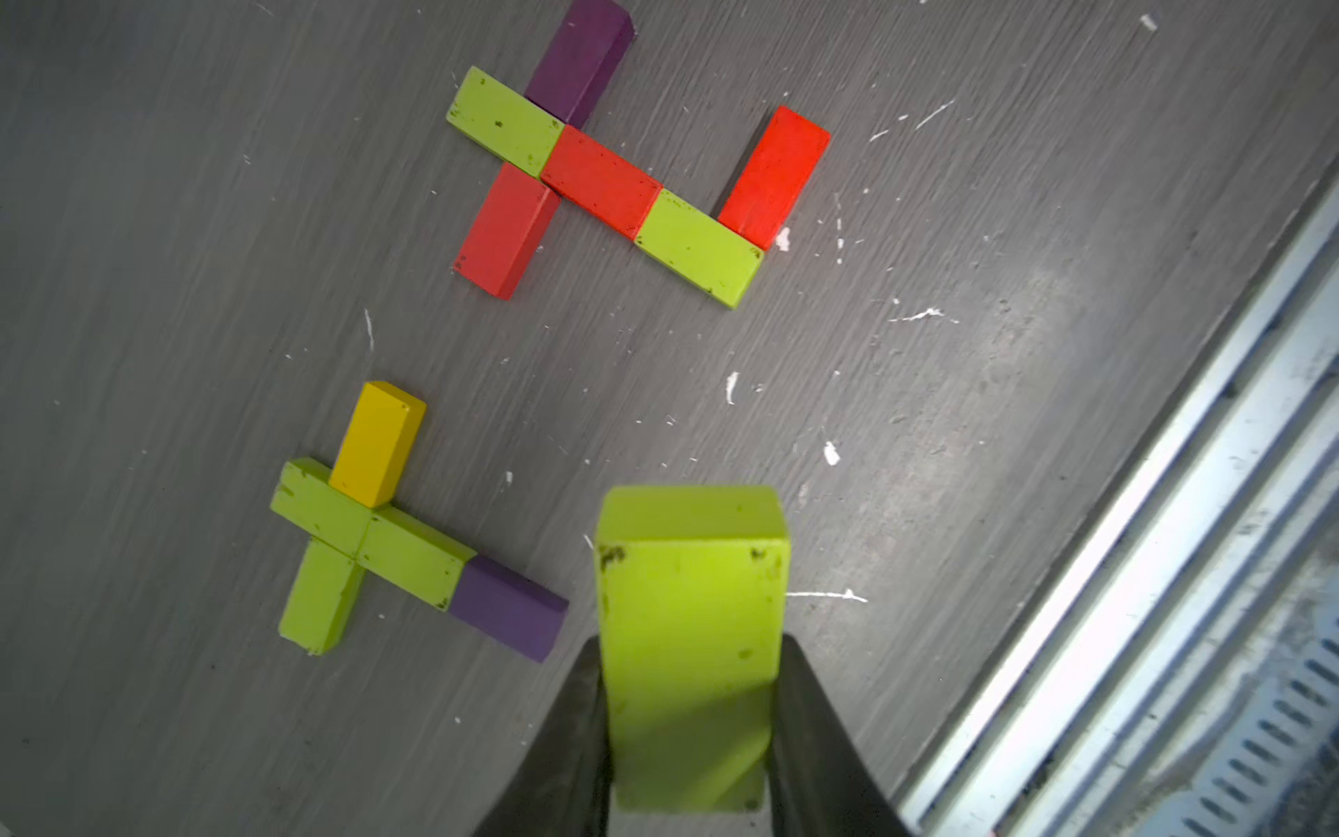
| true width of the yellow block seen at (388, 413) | 0.035 m. |
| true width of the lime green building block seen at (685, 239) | 0.030 m. |
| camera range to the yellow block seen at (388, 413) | 0.258 m. |
